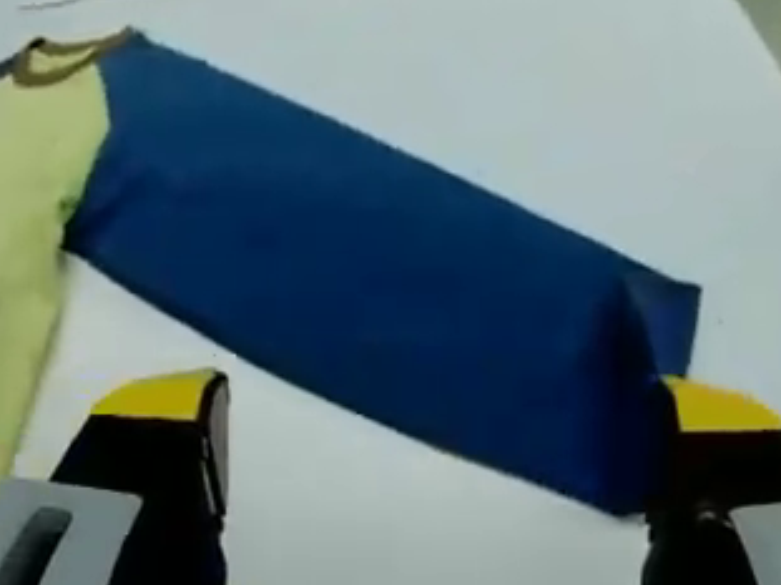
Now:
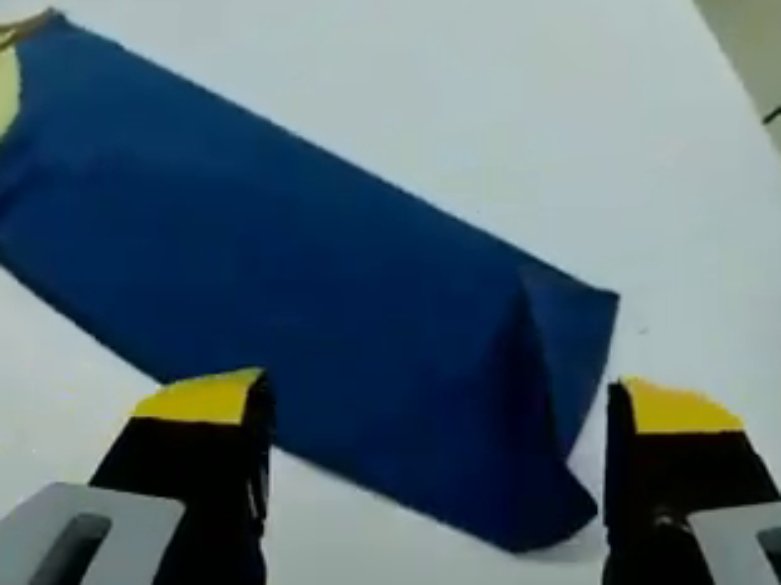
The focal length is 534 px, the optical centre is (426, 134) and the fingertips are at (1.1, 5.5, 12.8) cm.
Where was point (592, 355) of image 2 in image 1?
[681, 342]
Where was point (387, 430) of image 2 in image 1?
[495, 415]
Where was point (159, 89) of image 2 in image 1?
[250, 104]
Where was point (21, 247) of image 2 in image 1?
[126, 258]
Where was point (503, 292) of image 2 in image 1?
[597, 289]
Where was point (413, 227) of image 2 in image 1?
[508, 230]
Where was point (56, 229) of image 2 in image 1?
[161, 241]
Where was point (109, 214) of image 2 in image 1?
[214, 225]
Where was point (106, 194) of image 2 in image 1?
[209, 206]
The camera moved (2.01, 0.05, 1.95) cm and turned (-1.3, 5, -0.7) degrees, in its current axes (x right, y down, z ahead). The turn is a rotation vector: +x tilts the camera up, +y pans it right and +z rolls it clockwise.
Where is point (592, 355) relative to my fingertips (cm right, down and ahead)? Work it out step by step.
Same point in image 1: (681, 342)
Lens distortion: too large to triangulate
Depth by eye ≈ 15.9 cm
Right of the camera ≈ 5.5 cm
Down from the camera ≈ 7.3 cm
From the fingertips = (right, down, depth) - fingertips = (5.5, 7.3, 15.9) - (1.1, 5.5, 12.8) = (4.4, 1.8, 3.1) cm
If I closed now, would that point be between the fingertips? no
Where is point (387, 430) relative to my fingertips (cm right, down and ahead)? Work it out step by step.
Same point in image 1: (495, 415)
Lens distortion: too large to triangulate
Depth by eye ≈ 14.5 cm
Right of the camera ≈ -1.2 cm
Down from the camera ≈ 9.1 cm
From the fingertips = (right, down, depth) - fingertips = (-1.2, 9.1, 14.5) - (1.1, 5.5, 12.8) = (-2.3, 3.6, 1.7) cm
If I closed now, would that point be between the fingertips? no
